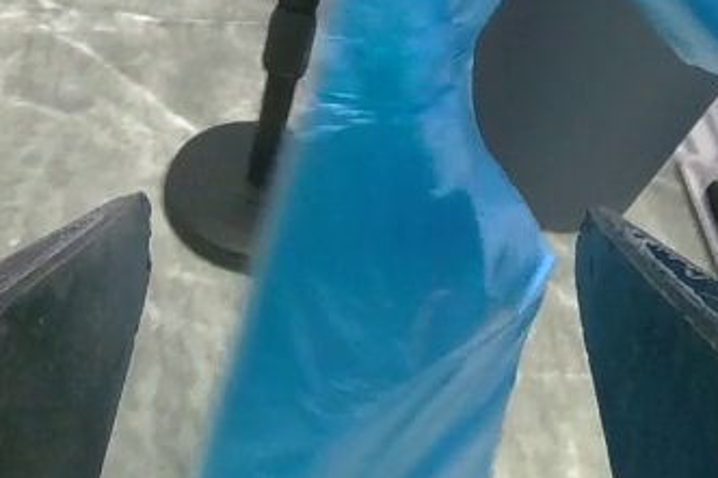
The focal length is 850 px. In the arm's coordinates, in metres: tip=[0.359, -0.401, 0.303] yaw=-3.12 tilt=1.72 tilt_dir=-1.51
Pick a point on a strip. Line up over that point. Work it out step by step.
Strip: pixel (401, 314)
Where the gripper would land: below the picture
Error right in the picture ≈ 0.002 m
Error up in the picture ≈ -0.035 m, after correcting for the viewing angle (in raw pixels, the point is above the landing spot)
Picture right, in the arm's axes = (cos(yaw), sin(yaw)) = (cos(-3.12), sin(-3.12)) = (-1.000, -0.022)
Picture up, in the arm's axes = (-sin(yaw), cos(yaw)) = (0.022, -1.000)
Move = error right × picture right + error up × picture up = 0.002 × (-1.000, -0.022) + (-0.035) × (0.022, -1.000) = (-0.003, 0.035) m
New position = tip + move = (0.359, -0.401) + (-0.003, 0.035) = (0.356, -0.366) m
Distance to move = √((-0.003)² + 0.035²) = 0.035 m
Lined up before moving (within 0.02 m)? 0.035 ≥ 0.02, so no
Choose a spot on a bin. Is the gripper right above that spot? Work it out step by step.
Bin: pixel (606, 85)
Where the gripper would land: below the picture
Error right in the picture ≈ 0.151 m
Error up in the picture ≈ 0.259 m
Picture right, in the arm's axes = (cos(yaw), sin(yaw)) = (cos(-3.12), sin(-3.12)) = (-1.000, -0.022)
Picture up, in the arm's axes = (-sin(yaw), cos(yaw)) = (0.022, -1.000)
Move = error right × picture right + error up × picture up = 0.151 × (-1.000, -0.022) + 0.259 × (0.022, -1.000) = (-0.145, -0.262) m
New position = tip + move = (0.359, -0.401) + (-0.145, -0.262) = (0.214, -0.663) m
Distance to move = √((-0.145)² + (-0.262)²) = 0.299 m
Lined up (within 0.02 m)? 0.299 ≥ 0.02, so no
